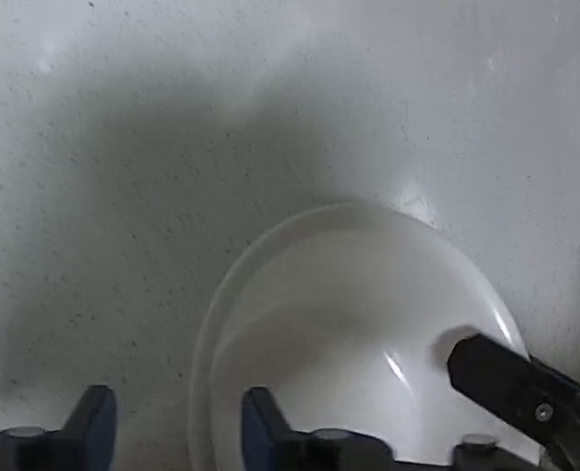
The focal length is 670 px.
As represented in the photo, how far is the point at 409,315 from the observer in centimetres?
20.1

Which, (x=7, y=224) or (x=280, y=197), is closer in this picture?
(x=7, y=224)

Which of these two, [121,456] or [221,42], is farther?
[221,42]

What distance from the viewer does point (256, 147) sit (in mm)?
240

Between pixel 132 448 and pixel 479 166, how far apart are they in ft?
0.66

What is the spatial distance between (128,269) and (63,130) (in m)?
0.05

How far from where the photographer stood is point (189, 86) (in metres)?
0.23

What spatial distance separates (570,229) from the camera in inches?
12.75

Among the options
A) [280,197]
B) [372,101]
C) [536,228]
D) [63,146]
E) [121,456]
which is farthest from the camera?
[536,228]

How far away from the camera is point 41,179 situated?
0.20 metres

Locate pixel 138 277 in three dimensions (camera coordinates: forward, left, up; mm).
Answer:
(200, 46, -13)

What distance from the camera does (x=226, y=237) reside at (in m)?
0.22

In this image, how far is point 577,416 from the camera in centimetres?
15.3

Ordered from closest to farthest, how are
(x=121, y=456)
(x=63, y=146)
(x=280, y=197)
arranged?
(x=121, y=456) < (x=63, y=146) < (x=280, y=197)

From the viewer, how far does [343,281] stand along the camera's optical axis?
0.20 meters

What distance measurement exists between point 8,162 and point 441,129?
0.621 ft

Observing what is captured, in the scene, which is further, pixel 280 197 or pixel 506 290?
pixel 506 290

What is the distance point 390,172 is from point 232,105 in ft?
0.23

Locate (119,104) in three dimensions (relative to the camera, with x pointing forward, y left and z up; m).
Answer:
(0.218, 0.057, 0.045)

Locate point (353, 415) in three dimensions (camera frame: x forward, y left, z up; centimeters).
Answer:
(20.4, -2.1, -5.6)

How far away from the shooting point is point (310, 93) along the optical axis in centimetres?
26.3

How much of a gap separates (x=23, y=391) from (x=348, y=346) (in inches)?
3.86

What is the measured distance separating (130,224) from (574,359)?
21.3 cm
